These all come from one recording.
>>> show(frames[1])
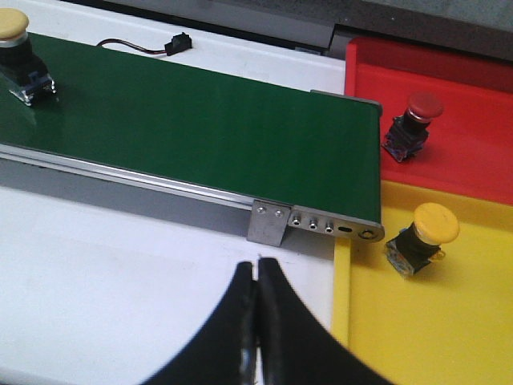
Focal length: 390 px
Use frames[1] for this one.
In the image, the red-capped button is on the right.
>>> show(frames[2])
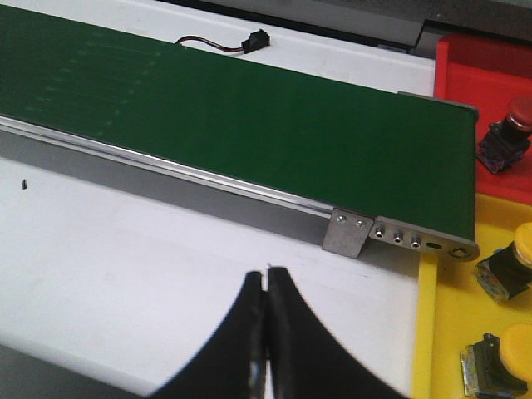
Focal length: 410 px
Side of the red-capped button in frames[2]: right.
